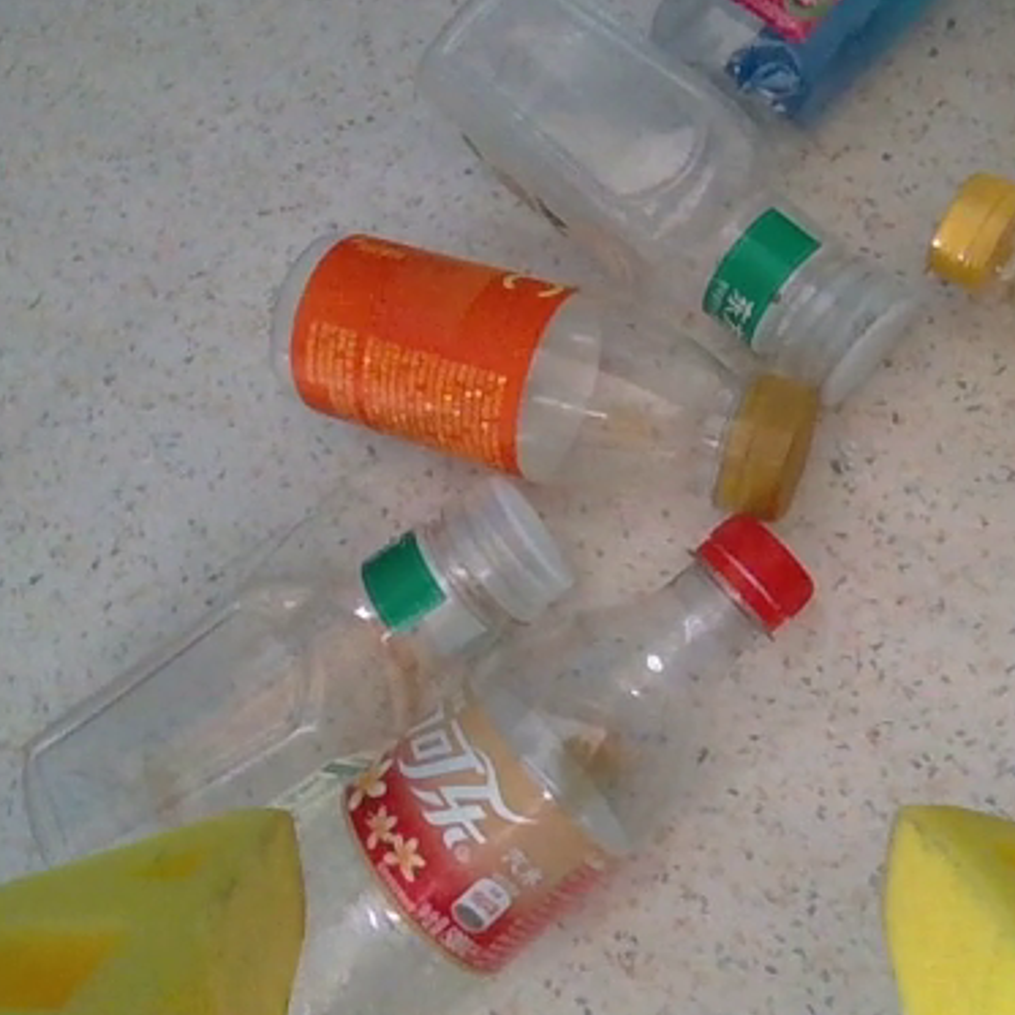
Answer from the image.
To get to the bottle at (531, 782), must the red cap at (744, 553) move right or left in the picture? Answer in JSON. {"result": "left"}
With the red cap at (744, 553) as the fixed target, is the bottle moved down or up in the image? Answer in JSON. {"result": "up"}
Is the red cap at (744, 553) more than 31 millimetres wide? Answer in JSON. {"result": false}
